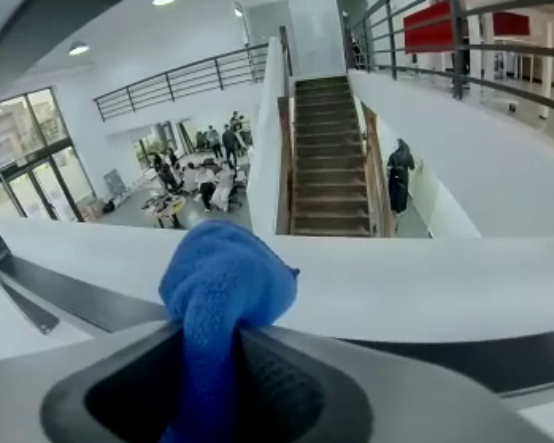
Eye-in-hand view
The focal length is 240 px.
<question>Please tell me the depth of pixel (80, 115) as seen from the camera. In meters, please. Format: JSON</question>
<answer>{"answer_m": 5.344}</answer>
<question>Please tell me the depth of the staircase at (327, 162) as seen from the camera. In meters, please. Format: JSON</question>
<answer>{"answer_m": 4.225}</answer>
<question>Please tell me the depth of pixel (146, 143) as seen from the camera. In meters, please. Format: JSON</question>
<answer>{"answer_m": 8.860}</answer>
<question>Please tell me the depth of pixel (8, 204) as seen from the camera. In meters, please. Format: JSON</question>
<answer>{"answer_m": 3.654}</answer>
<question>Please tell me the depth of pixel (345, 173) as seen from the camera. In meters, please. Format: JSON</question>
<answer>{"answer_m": 4.094}</answer>
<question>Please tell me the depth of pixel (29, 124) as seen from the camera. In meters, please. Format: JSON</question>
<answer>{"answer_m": 3.926}</answer>
